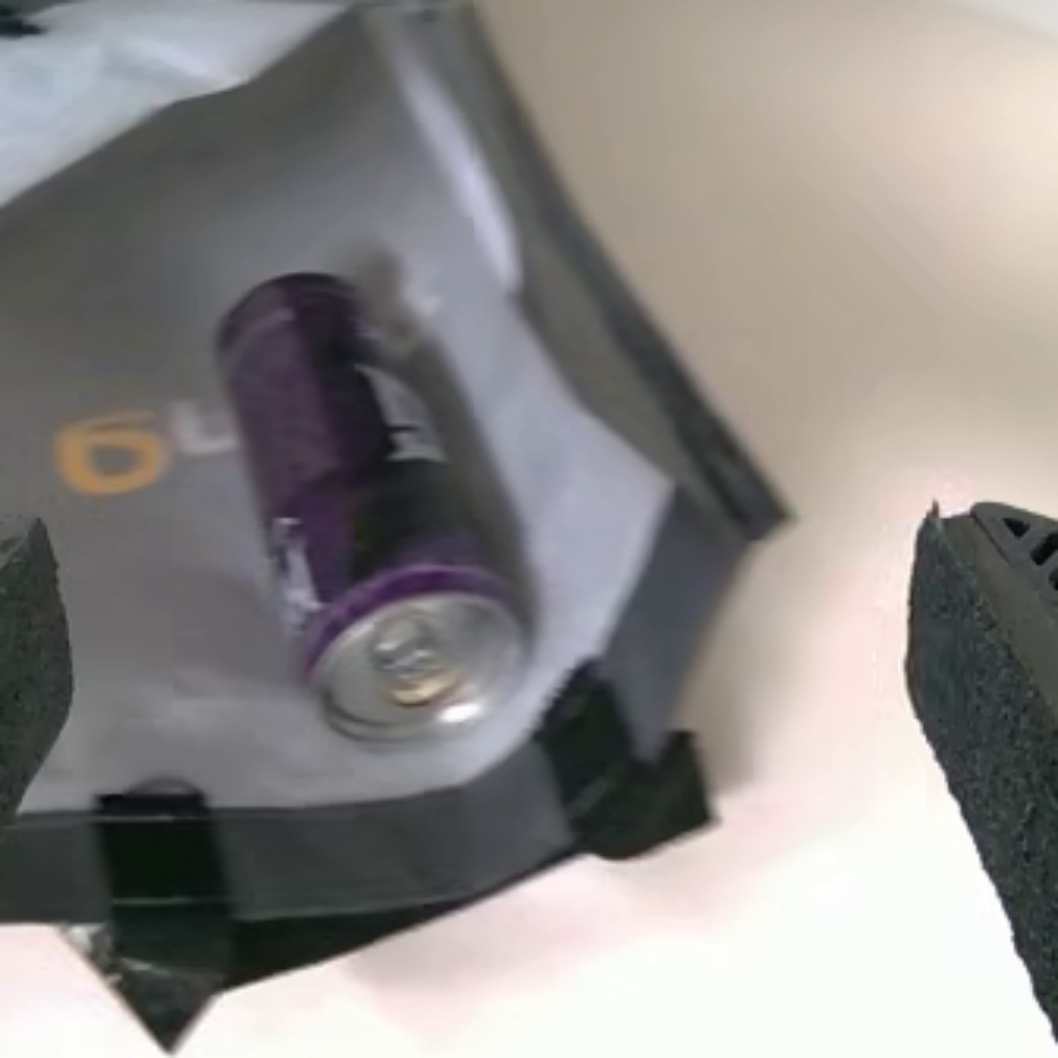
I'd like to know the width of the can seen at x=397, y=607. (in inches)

2.1

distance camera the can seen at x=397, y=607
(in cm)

31.1

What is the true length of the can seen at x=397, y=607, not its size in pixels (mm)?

149

